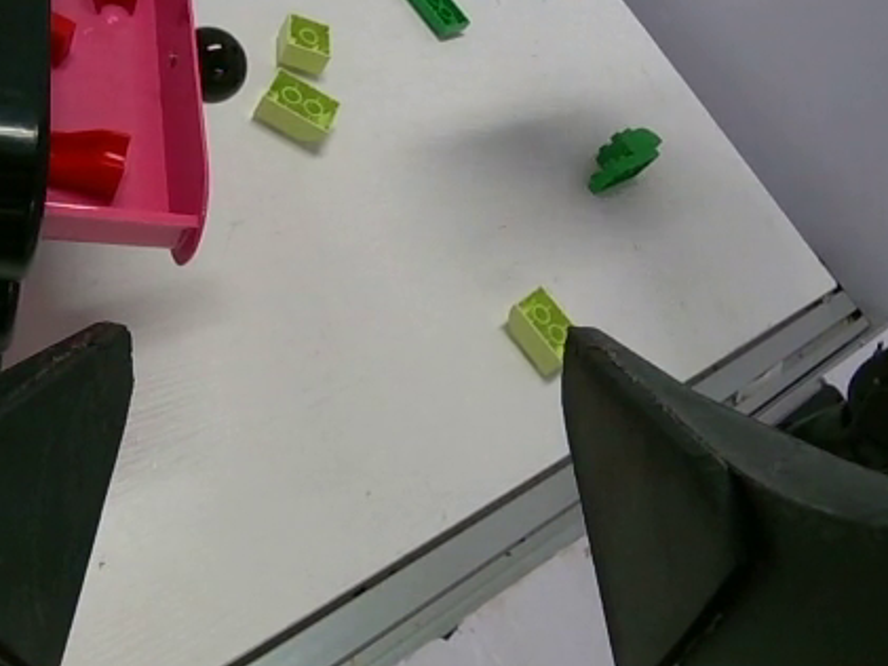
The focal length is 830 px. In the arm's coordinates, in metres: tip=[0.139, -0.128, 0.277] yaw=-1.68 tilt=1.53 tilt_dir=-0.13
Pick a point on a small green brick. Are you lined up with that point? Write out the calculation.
Small green brick: at (536, 325)
Where the gripper would land, going straight down: (58, 634)
Gap right in the image ~ 0.249 m
Gap up in the image ~ 0.206 m
Image right, in the arm's axes = (cos(yaw), sin(yaw)) = (cos(-1.68), sin(-1.68)) = (-0.109, -0.994)
Image up, in the arm's axes = (-sin(yaw), cos(yaw)) = (0.994, -0.109)
Move = gap right * image right + gap up * image up = 0.249 * (-0.109, -0.994) + 0.206 * (0.994, -0.109) = (0.178, -0.270) m
New position = tip + move = (0.139, -0.128) + (0.178, -0.270) = (0.317, -0.398) m
Distance to move = sqrt(0.178**2 + (-0.270)**2) = 0.323 m
Lined up (within 0.02 m)? 0.323 >= 0.02, so no
